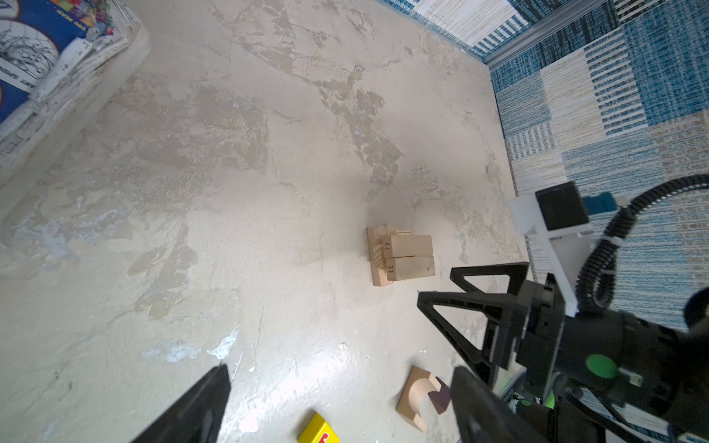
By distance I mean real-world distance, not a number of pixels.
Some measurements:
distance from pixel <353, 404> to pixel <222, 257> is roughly 9 in
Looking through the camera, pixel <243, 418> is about 9 in away.
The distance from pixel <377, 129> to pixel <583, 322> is 12 in.
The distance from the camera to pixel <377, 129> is 15 in.
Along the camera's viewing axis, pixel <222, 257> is 9 in out.
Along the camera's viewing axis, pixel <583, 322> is 7 in out.
